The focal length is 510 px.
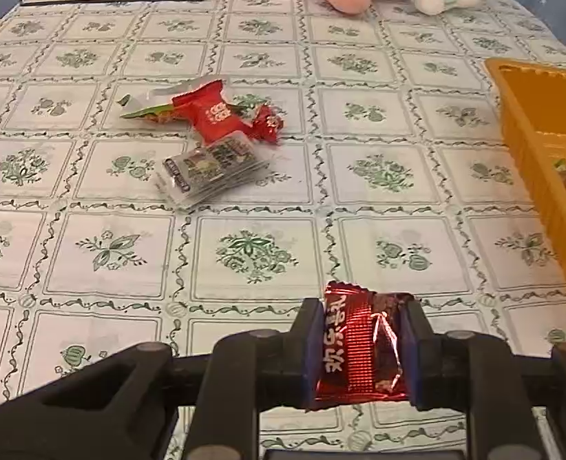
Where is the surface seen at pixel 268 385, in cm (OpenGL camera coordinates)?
(-0.3, -3.0, -9.7)

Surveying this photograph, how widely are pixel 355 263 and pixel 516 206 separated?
153 mm

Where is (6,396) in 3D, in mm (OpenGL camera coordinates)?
(-163, -98, -257)

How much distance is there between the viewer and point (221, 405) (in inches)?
3.08

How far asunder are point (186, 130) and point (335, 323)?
32.7cm

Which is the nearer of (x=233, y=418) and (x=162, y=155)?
(x=233, y=418)

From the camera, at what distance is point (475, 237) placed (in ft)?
1.181

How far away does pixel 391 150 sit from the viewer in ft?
1.400

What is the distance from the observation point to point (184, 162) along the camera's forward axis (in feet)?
1.219

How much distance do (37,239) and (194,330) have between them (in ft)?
0.449

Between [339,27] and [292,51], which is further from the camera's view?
[339,27]

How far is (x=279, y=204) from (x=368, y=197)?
0.068 m

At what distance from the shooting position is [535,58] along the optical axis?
0.577 m

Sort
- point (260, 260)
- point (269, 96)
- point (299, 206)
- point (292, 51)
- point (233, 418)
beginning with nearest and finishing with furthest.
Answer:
1. point (233, 418)
2. point (260, 260)
3. point (299, 206)
4. point (269, 96)
5. point (292, 51)

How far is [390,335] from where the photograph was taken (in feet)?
0.451

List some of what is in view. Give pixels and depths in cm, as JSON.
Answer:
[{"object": "dark red foil candy", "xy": [358, 344], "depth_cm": 13.8}]

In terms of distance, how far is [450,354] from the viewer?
10.0 centimetres

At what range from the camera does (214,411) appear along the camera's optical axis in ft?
0.250
